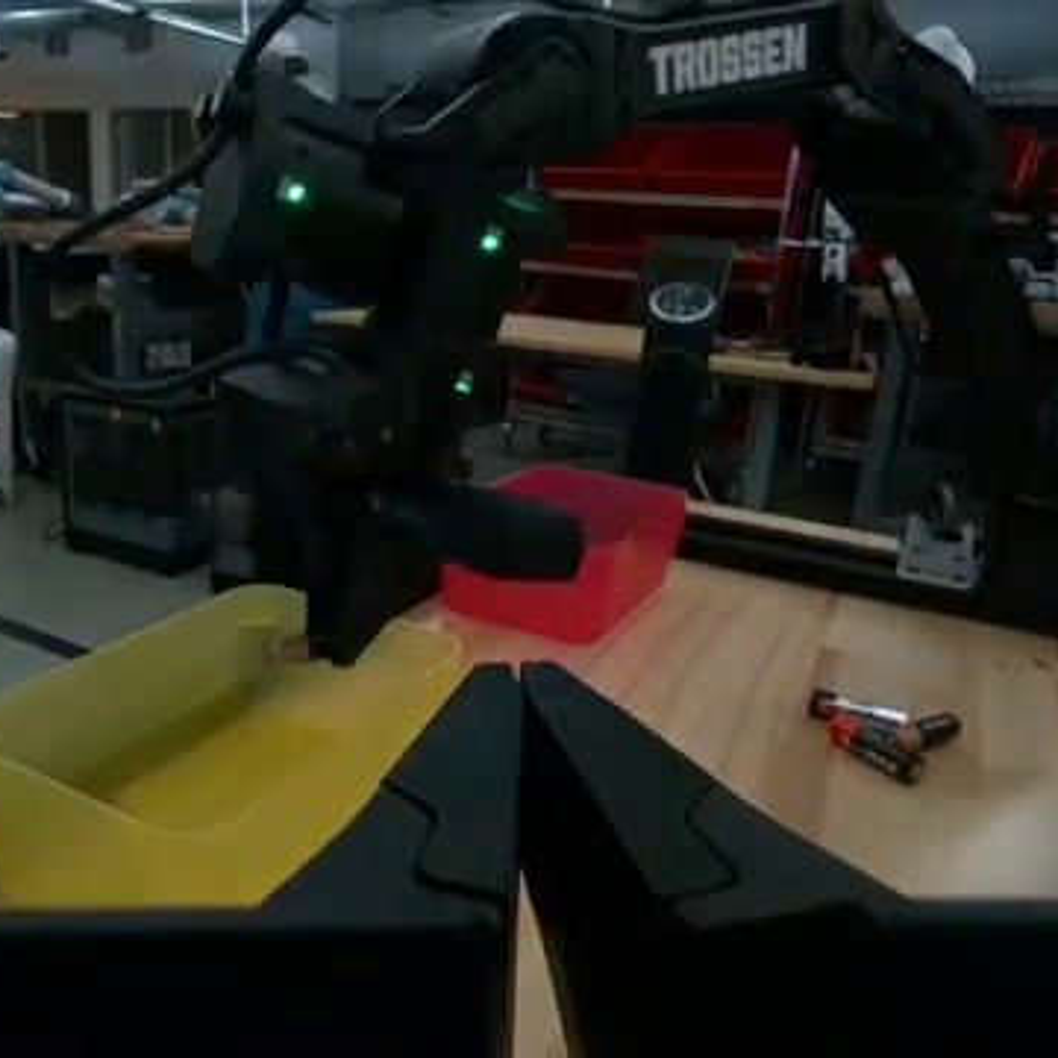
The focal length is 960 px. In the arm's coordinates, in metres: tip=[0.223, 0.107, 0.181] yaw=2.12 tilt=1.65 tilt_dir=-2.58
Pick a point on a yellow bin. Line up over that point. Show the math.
Yellow bin: at (168, 768)
Where the gripper would land: below the picture
Offset right in the picture ≈ -0.118 m
Offset up in the picture ≈ 0.287 m
Picture right, in the arm's axes = (cos(yaw), sin(yaw)) = (cos(2.12), sin(2.12)) = (-0.522, 0.853)
Picture up, in the arm's axes = (-sin(yaw), cos(yaw)) = (-0.853, -0.522)
Move = offset right · picture right + offset up · picture up = -0.118 · (-0.522, 0.853) + 0.287 · (-0.853, -0.522) = (-0.183, -0.250) m
New position = tip + move = (0.223, 0.107) + (-0.183, -0.250) = (0.040, -0.143) m
Length of the move = √((-0.183)² + (-0.250)²) = 0.310 m
Lined up to begin with (within 0.02 m)? 0.310 ≥ 0.02, so no
